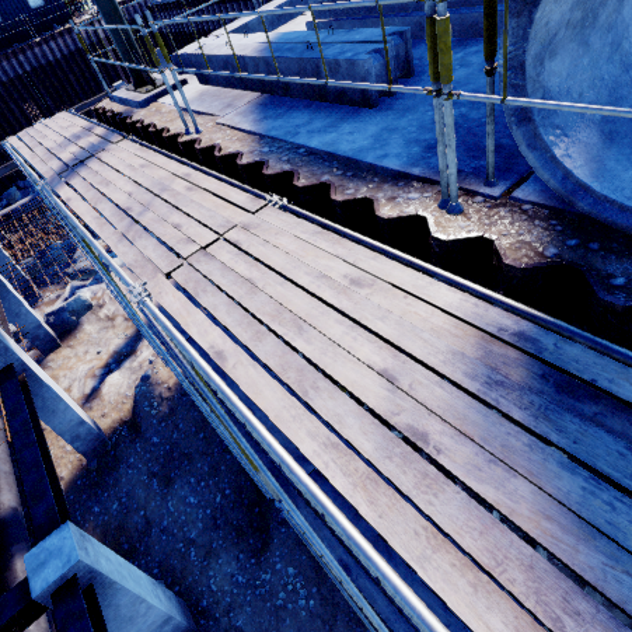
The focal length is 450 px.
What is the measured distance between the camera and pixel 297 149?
444cm

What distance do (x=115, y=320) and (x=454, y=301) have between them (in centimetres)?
1477

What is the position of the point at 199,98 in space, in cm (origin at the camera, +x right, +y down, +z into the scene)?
(-180, -335, 655)

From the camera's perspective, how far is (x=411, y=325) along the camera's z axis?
104 inches

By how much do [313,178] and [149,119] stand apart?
4.16 meters

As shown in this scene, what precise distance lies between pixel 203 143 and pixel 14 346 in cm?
660

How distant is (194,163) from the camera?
526 centimetres

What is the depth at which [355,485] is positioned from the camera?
2095 mm

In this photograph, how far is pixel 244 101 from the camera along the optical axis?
5.87 m

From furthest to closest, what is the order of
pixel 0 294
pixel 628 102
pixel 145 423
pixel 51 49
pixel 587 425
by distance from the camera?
pixel 51 49 > pixel 0 294 > pixel 145 423 > pixel 628 102 > pixel 587 425

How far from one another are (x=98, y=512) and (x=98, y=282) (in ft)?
32.9

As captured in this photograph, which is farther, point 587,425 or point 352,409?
point 352,409

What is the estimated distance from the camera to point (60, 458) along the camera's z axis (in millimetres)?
11396

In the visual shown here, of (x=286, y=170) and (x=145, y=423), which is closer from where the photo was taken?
(x=286, y=170)

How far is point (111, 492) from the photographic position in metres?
10.5

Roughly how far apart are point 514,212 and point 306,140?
2337 mm

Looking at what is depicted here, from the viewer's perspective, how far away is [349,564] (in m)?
5.65

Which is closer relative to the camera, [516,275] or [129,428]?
[516,275]

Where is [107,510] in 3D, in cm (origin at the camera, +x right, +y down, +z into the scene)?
(-479, 440, 1034)

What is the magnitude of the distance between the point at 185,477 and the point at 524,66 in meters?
9.74

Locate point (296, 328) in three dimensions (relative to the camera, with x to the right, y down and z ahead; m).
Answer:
(-0.13, 0.07, 2.84)

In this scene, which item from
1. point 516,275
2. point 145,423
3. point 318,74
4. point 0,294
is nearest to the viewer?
point 516,275

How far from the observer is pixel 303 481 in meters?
2.19
